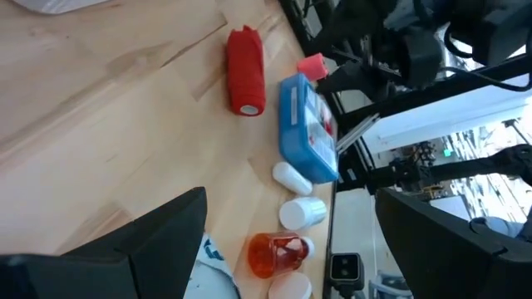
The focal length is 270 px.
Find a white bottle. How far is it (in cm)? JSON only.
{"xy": [287, 175], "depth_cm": 37.1}
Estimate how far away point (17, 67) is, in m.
0.153
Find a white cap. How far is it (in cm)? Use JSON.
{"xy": [291, 286], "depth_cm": 29.0}
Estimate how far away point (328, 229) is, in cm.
51.5
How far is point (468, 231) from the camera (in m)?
0.068
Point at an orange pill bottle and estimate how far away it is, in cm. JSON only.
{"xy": [279, 249], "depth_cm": 27.8}
